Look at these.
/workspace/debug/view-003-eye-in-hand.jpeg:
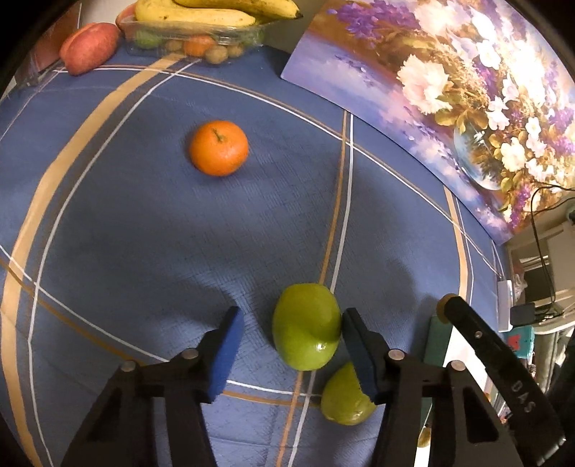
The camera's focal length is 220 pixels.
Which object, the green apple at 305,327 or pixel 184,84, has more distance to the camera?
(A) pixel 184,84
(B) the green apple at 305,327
A
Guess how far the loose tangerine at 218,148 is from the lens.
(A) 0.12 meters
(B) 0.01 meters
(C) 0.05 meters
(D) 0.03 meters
A
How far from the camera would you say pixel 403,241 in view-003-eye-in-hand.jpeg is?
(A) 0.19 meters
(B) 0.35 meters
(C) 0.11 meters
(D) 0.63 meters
A
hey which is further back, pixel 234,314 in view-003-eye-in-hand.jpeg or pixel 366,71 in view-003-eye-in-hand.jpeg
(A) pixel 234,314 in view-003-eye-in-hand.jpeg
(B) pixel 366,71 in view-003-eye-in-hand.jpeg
B
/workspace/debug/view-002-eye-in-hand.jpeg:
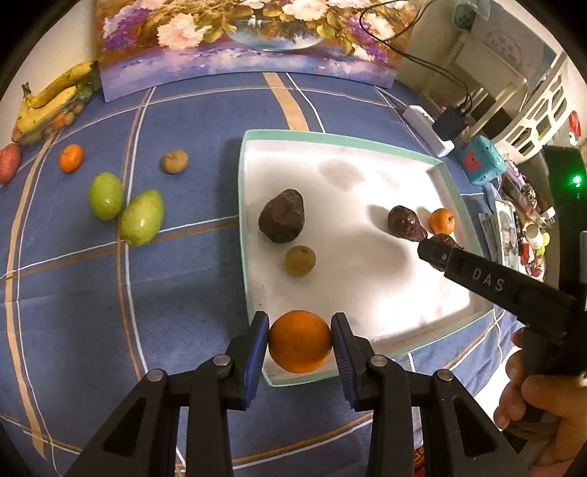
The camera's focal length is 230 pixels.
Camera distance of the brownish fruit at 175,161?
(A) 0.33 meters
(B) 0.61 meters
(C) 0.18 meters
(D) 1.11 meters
C
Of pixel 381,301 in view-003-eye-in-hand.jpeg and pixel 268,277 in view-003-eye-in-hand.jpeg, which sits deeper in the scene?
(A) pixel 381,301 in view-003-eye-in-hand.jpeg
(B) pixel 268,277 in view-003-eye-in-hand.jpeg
A
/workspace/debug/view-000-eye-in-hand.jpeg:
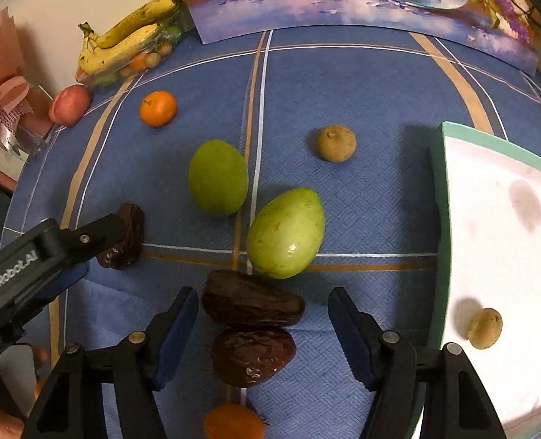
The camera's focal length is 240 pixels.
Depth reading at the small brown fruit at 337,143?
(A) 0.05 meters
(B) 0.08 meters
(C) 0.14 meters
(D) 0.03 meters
C
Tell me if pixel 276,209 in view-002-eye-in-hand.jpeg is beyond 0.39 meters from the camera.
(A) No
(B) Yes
A
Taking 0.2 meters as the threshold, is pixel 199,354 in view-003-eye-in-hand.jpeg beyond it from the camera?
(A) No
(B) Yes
A
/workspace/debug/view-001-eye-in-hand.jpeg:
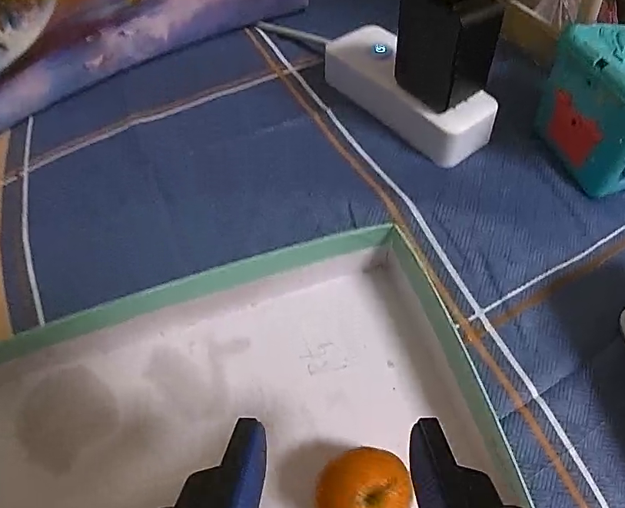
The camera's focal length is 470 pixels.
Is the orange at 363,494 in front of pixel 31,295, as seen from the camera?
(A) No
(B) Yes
B
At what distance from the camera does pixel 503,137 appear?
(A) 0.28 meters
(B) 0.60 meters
A
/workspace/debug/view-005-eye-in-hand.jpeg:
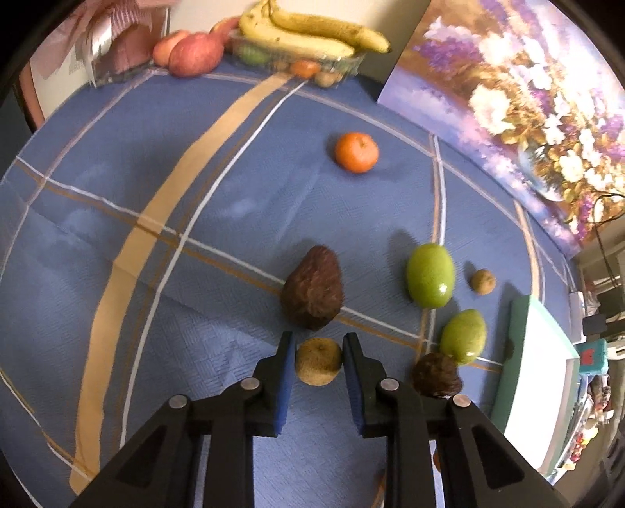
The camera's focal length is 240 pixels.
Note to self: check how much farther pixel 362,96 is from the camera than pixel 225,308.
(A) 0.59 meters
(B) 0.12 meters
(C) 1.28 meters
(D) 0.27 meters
B
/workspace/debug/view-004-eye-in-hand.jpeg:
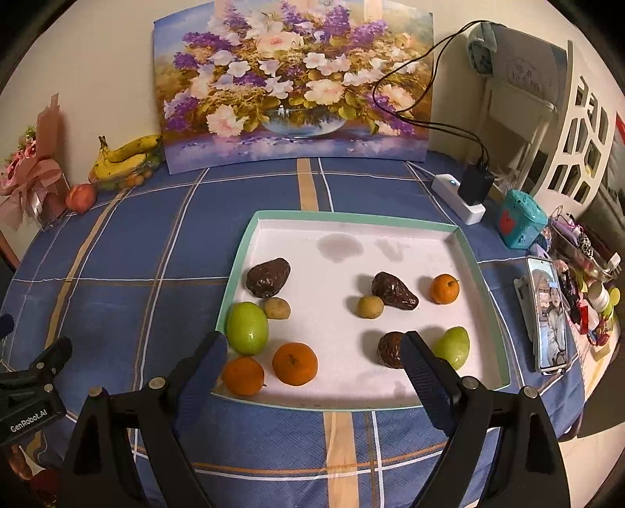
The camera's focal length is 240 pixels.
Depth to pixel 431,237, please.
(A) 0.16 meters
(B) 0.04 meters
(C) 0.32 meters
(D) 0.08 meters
C
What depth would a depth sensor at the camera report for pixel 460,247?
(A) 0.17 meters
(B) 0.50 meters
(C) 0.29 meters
C
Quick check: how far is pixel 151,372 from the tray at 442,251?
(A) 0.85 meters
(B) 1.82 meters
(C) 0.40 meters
C
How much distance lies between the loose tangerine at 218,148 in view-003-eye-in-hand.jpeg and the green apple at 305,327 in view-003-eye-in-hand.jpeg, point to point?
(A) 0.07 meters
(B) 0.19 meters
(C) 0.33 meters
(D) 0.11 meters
D
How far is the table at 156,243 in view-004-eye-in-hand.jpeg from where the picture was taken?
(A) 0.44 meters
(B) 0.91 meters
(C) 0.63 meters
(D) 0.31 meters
D
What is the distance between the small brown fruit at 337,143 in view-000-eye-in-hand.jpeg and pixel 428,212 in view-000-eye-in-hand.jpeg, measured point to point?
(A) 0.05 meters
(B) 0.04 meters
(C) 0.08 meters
C
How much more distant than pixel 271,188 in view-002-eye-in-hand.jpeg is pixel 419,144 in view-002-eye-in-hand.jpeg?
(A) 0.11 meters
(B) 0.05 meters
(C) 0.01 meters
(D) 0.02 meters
A
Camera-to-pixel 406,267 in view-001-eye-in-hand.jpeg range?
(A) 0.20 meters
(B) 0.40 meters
A
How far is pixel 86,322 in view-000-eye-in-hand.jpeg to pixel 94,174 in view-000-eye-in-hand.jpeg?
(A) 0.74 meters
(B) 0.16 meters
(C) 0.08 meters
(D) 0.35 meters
B
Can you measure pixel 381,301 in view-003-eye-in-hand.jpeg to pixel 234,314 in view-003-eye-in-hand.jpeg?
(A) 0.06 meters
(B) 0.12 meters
B
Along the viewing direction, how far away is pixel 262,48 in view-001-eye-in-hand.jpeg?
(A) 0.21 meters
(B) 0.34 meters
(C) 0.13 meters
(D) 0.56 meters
B
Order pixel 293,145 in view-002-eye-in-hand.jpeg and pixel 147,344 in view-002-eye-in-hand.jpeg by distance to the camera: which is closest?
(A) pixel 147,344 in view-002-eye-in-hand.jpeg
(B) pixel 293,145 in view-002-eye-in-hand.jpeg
A
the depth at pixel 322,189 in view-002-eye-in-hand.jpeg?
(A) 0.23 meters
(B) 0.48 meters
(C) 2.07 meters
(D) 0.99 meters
A
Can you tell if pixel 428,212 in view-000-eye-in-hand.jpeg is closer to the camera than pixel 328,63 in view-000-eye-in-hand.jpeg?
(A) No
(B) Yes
B
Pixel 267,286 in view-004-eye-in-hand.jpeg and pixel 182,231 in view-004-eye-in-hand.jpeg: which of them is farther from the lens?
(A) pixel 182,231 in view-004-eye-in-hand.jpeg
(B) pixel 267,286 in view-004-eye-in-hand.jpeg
A
